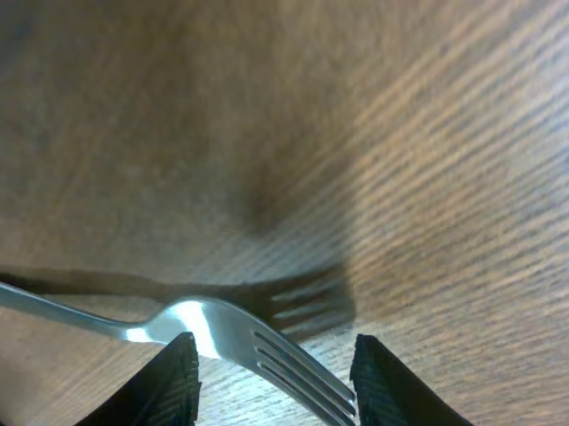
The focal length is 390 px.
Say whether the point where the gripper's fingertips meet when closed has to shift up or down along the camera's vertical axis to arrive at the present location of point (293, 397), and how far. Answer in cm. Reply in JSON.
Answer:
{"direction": "down", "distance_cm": 2.1}

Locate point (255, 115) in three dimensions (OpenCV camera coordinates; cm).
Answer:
(-0.6, -2.1, 8.4)

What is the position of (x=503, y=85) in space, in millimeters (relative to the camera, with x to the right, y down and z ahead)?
(38, -22, 68)

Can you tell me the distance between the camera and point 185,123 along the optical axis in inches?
3.56

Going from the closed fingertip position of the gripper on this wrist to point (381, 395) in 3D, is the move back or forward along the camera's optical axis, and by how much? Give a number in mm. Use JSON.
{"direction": "back", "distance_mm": 23}

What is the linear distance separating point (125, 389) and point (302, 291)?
52 mm

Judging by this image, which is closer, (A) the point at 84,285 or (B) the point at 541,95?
(B) the point at 541,95

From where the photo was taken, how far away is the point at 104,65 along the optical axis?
0.294 ft

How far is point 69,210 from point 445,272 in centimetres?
10.9

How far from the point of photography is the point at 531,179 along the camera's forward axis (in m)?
0.074

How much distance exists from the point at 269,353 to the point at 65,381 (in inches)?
4.83

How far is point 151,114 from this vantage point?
3.62 inches

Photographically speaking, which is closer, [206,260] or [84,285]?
[206,260]

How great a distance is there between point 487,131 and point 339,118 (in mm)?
28

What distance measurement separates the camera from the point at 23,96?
4.00 inches

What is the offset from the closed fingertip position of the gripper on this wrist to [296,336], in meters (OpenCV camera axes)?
(0.006, 0.002, 0.019)

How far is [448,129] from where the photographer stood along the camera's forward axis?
0.074 meters

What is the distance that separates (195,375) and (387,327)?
0.050 m

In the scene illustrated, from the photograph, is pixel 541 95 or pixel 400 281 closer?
pixel 541 95

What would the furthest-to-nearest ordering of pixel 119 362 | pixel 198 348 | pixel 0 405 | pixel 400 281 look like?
pixel 0 405
pixel 119 362
pixel 198 348
pixel 400 281

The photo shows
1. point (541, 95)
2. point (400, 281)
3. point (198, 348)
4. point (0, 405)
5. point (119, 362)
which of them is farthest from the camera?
point (0, 405)

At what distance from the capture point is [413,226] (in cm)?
8.6

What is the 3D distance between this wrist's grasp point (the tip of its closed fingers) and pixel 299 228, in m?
0.031

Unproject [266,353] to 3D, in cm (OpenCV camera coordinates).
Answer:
(-0.5, 4.1, 11.3)

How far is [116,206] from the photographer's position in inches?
4.35

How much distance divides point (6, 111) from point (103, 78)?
0.126 feet

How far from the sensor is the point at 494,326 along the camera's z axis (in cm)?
9.1
